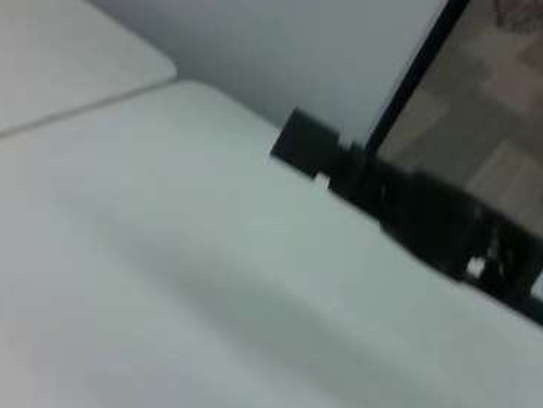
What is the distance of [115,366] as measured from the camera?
1.298 ft

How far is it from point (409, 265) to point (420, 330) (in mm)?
72

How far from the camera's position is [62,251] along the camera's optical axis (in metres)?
0.449

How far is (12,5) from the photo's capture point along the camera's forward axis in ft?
2.189

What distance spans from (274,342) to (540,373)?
18.8 centimetres

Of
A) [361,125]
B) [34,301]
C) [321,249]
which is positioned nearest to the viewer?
[34,301]

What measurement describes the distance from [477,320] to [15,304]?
0.302 metres

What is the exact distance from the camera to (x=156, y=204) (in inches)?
20.62

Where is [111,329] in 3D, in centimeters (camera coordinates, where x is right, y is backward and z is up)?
(-7.5, -41.6, -5.9)

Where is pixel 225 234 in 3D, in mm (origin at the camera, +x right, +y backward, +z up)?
(-27, -529, -18)

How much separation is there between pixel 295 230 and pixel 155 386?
0.198 m

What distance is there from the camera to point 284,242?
0.552 m

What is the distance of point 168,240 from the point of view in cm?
49.8

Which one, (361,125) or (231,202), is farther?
(361,125)

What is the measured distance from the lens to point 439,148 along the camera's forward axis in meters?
2.606

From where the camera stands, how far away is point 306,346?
0.470 meters

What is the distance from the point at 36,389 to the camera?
36.4cm

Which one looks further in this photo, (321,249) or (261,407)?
(321,249)

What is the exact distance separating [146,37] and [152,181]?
0.262m

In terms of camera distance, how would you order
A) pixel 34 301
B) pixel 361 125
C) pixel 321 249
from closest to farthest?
pixel 34 301 → pixel 321 249 → pixel 361 125

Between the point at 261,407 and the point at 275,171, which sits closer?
the point at 261,407

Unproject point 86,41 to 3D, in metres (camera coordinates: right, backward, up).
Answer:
(-0.137, -0.670, 0.120)

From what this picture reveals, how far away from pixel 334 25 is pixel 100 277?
13.71 inches
